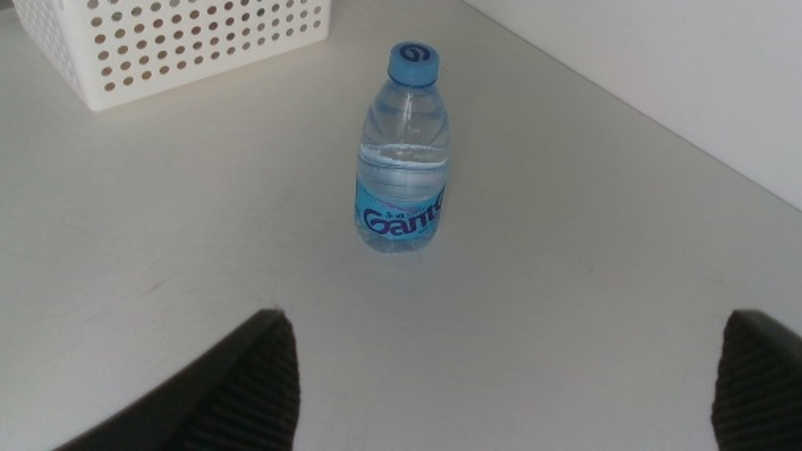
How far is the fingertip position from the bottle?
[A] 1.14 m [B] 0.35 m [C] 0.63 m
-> B
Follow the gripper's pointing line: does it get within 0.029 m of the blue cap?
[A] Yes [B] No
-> B
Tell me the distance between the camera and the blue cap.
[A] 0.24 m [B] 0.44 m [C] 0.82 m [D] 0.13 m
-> B
